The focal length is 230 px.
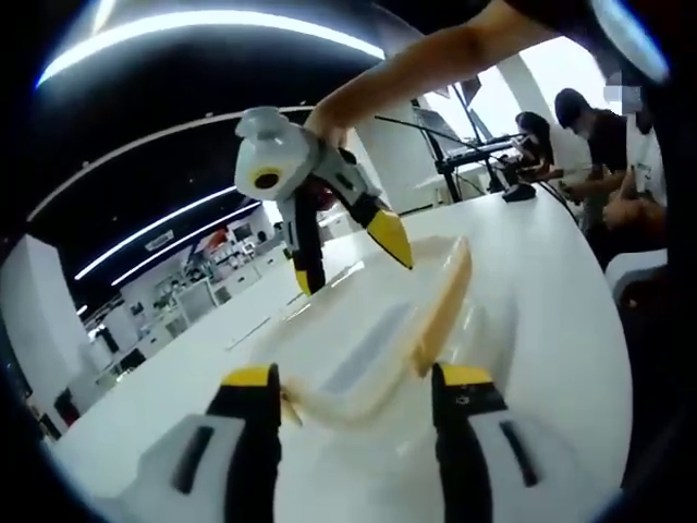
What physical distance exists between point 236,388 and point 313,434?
12.0 centimetres

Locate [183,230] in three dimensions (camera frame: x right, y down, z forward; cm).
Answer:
(-419.7, -74.9, 455.3)

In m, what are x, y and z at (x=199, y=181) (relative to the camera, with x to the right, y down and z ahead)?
(-2.764, -1.434, 3.317)

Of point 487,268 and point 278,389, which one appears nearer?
point 278,389

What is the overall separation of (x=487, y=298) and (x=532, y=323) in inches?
2.75

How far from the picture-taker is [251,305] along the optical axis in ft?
2.20

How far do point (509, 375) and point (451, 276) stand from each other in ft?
0.30

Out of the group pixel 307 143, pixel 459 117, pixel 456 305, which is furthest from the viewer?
pixel 459 117

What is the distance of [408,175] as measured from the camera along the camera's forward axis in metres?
4.54

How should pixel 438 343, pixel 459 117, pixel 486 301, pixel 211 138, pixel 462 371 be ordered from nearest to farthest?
pixel 462 371 → pixel 438 343 → pixel 486 301 → pixel 211 138 → pixel 459 117

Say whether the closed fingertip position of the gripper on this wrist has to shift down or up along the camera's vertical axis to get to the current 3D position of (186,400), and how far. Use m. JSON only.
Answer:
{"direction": "down", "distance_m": 0.189}

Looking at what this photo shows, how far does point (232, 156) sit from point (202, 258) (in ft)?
8.79

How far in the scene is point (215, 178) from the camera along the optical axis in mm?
3585

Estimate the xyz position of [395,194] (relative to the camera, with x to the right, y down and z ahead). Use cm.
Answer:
(97.1, -147.3, 492.2)

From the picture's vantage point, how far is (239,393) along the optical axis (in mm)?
75

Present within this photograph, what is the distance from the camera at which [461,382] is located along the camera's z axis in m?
0.08

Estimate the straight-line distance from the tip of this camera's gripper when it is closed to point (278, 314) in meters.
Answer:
0.41

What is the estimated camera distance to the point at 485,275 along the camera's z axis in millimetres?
261

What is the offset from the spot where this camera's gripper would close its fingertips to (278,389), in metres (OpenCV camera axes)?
(-0.031, 0.008, -0.036)

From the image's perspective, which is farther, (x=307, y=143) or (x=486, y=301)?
(x=486, y=301)

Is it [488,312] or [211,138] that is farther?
[211,138]

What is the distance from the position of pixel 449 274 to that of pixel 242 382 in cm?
13.8

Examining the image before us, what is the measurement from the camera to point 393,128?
13.834 ft

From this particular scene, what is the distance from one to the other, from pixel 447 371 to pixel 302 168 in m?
0.19

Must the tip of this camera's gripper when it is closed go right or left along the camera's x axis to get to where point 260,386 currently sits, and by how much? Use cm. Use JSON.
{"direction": "left", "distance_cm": 3.7}

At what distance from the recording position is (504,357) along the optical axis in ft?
0.46

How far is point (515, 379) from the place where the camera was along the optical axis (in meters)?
0.12
